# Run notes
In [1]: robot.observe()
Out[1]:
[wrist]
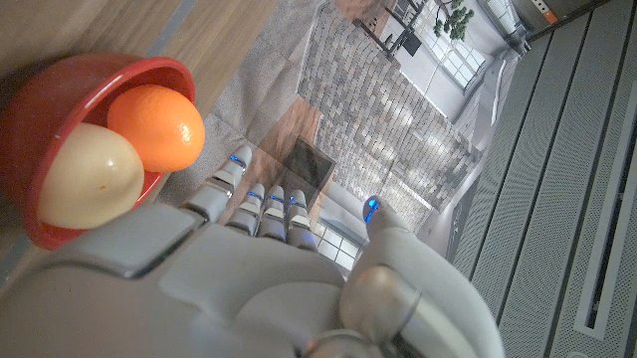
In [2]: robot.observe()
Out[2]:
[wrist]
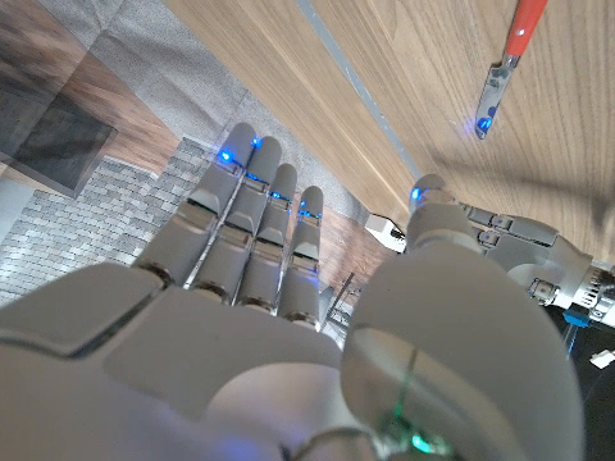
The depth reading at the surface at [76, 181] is 17.5 in.
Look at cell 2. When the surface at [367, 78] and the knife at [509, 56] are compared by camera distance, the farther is the surface at [367, 78].
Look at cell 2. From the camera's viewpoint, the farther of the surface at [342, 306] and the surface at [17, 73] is the surface at [342, 306].
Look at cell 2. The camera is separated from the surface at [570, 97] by 9.8 in.
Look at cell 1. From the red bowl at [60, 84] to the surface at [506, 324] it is 64.6 in.
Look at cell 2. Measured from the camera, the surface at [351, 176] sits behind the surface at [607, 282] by 14.5 in.
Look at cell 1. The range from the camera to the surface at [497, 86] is 33.6 in.
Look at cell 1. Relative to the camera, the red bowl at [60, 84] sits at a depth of 5.0 in.
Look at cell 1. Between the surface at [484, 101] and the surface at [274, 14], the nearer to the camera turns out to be the surface at [274, 14].
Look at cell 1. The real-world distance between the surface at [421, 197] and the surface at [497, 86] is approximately 21.9 in.
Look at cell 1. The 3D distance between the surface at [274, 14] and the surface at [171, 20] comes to 15.9 in.
